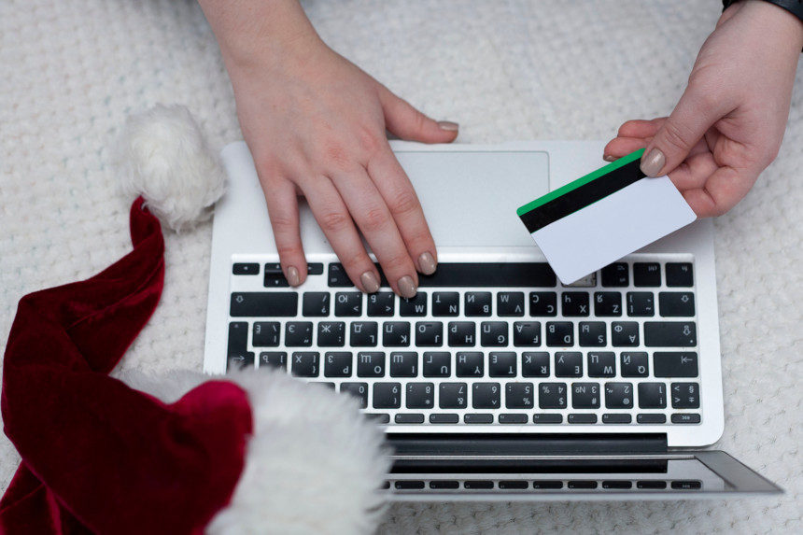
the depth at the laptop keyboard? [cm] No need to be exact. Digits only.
53

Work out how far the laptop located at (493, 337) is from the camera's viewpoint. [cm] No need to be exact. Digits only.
53

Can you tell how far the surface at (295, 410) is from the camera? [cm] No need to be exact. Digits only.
39

